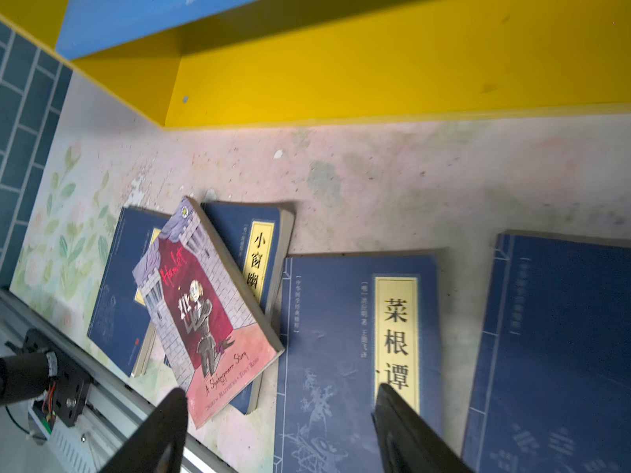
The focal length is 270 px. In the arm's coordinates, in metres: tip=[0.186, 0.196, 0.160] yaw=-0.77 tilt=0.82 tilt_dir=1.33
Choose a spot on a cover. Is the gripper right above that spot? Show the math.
Cover: pixel (221, 343)
Spot straight below the gripper: (357, 348)
Gap right in the image ≈ -0.127 m
Gap up in the image ≈ -0.002 m
Image right, in the arm's axes = (cos(yaw), sin(yaw)) = (cos(-0.77), sin(-0.77)) = (0.718, -0.696)
Image up, in the arm's axes = (-sin(yaw), cos(yaw)) = (0.696, 0.718)
Move = gap right · image right + gap up · image up = -0.127 · (0.718, -0.696) + (-0.002) · (0.696, 0.718) = (-0.093, 0.087) m
Target = tip + move = (0.186, 0.196) + (-0.093, 0.087) = (0.093, 0.283) m
Length of the move = √((-0.093)² + 0.087²) = 0.127 m
Lined up (within 0.02 m)? 0.127 ≥ 0.02, so no
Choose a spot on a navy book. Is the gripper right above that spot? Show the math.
Navy book: pixel (119, 324)
Spot straight below the gripper: (357, 348)
Gap right in the image ≈ -0.305 m
Gap up in the image ≈ 0.011 m
Image right, in the arm's axes = (cos(yaw), sin(yaw)) = (cos(-0.77), sin(-0.77)) = (0.718, -0.696)
Image up, in the arm's axes = (-sin(yaw), cos(yaw)) = (0.696, 0.718)
Move = gap right · image right + gap up · image up = -0.305 · (0.718, -0.696) + 0.011 · (0.696, 0.718) = (-0.211, 0.220) m
Target = tip + move = (0.186, 0.196) + (-0.211, 0.220) = (-0.025, 0.416) m
Length of the move = √((-0.211)² + 0.220²) = 0.305 m
Lined up (within 0.02 m)? 0.305 ≥ 0.02, so no
